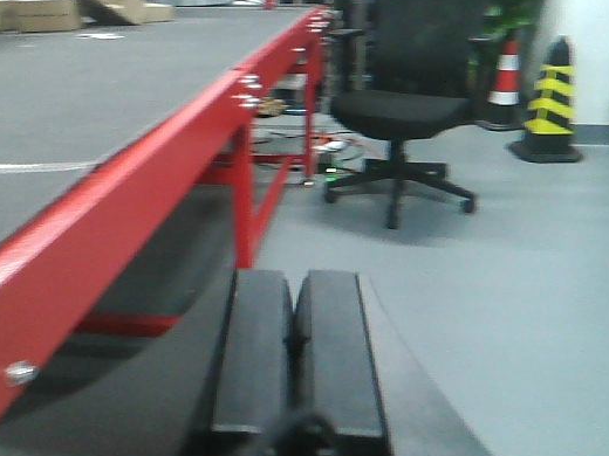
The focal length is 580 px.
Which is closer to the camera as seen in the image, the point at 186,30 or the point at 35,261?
the point at 35,261

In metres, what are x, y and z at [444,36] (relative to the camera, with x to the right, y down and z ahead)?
(0.586, -0.803, 2.411)

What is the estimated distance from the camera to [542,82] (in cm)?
293.9

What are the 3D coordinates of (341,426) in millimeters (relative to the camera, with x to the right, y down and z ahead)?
(5, 27, 81)

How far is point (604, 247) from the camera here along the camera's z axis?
2.143 m

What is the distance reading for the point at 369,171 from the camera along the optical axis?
2.512 meters

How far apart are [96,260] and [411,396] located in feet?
1.678

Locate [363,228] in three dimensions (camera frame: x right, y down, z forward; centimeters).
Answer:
(23.2, 0.1, 229.5)

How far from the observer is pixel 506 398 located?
1431 mm

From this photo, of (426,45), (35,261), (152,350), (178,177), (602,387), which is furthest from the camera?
(426,45)

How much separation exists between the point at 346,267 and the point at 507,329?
1.822ft

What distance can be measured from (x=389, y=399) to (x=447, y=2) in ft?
8.461

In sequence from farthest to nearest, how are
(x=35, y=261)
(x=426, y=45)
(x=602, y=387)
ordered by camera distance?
1. (x=426, y=45)
2. (x=602, y=387)
3. (x=35, y=261)

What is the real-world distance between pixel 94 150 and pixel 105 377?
2.150ft

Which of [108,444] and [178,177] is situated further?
[178,177]

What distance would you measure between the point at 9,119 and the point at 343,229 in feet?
5.249

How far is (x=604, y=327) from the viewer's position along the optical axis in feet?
5.560

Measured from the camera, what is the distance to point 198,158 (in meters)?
0.881

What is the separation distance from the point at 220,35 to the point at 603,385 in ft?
4.511

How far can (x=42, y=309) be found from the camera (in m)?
0.460

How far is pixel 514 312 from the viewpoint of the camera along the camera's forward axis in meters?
1.764

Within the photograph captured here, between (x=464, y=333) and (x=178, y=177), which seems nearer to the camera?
(x=178, y=177)

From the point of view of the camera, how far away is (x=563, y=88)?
290.6 centimetres
